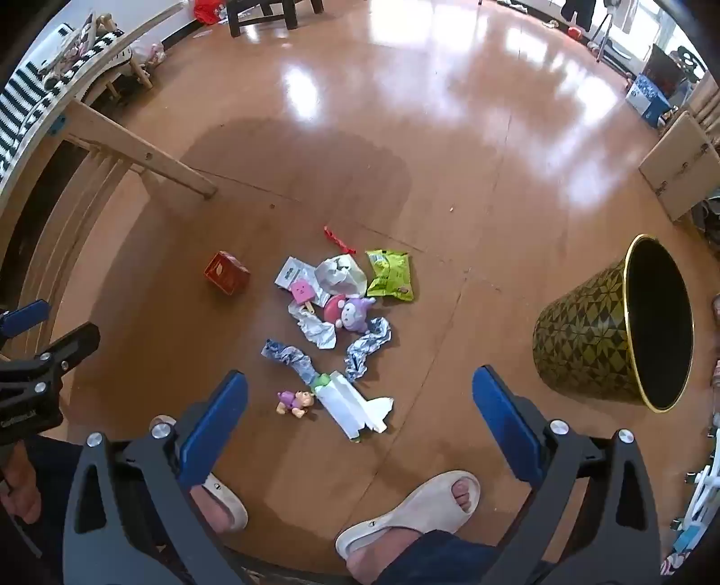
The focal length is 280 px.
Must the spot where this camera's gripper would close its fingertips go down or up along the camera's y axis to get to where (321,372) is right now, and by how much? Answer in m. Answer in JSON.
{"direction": "down", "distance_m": 0.091}

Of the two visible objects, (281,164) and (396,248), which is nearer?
(396,248)

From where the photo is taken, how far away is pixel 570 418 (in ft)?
1.27

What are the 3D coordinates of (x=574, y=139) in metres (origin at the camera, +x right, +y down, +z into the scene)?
(0.688, -0.502, 0.583)

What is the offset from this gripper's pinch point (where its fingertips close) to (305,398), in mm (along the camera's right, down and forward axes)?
(-88, 126, 274)

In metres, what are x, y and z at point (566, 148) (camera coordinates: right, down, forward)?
(0.614, -0.436, 0.567)

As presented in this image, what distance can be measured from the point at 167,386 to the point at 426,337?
0.51 meters

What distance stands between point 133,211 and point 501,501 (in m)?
1.11

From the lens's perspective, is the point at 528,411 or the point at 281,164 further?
the point at 281,164

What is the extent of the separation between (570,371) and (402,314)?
294mm

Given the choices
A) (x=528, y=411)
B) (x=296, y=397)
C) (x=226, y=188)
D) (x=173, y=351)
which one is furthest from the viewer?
(x=226, y=188)

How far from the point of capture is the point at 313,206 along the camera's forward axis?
519 millimetres

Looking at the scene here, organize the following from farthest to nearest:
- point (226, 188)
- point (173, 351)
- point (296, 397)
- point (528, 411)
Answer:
point (226, 188), point (173, 351), point (296, 397), point (528, 411)

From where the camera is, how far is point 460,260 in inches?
18.87

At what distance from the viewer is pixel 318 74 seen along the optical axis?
2.180 ft

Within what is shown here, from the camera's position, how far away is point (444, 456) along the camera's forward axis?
0.39 m

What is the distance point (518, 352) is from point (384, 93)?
72.4cm

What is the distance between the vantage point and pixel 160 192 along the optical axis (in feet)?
1.84

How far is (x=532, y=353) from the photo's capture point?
42.9 centimetres

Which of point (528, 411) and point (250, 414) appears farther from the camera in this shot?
point (250, 414)

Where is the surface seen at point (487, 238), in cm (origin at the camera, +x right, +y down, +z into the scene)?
(24.4, -10.8, 49.0)

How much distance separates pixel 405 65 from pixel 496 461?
109.0 centimetres

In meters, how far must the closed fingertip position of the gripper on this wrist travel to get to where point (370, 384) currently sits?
0.32

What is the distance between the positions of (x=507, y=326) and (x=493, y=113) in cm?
60.5

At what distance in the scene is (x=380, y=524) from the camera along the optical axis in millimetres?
325

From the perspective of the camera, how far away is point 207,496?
326 millimetres

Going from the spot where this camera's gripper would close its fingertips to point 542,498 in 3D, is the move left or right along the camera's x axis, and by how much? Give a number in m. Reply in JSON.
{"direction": "right", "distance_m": 0.044}
